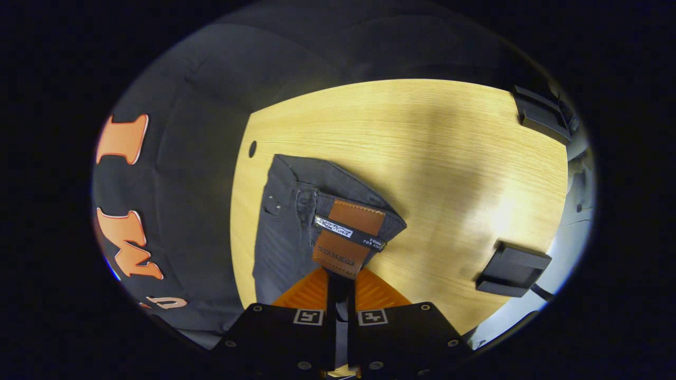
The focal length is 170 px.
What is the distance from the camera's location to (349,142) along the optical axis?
0.737 feet

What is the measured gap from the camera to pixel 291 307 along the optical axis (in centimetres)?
6.6

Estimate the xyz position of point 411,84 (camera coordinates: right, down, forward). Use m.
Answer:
(0.096, -0.165, 0.164)

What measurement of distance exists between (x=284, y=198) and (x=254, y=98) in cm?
51.4

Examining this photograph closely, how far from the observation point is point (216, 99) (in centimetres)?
37.3

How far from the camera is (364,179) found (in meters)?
0.207

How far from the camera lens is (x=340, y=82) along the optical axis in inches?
21.23

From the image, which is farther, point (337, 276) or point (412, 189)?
point (412, 189)

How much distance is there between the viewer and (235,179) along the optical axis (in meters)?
0.525

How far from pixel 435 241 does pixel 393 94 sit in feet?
0.693

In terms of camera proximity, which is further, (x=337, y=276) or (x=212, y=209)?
(x=212, y=209)

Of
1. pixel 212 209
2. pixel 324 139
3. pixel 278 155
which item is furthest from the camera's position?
pixel 212 209

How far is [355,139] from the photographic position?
219 millimetres

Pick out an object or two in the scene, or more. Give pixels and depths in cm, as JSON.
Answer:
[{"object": "smooth desk", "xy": [423, 159], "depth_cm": 16.1}, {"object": "jeans", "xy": [284, 233], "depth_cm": 28.5}, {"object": "metal rivet", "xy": [278, 207], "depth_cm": 30.1}, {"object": "dark woven label strip", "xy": [349, 230], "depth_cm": 12.6}]

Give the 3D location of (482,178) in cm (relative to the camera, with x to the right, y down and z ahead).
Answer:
(13.8, -1.7, 11.9)

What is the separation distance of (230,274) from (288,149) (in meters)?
0.715

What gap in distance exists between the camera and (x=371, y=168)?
0.661ft

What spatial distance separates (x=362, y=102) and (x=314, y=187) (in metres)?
0.160
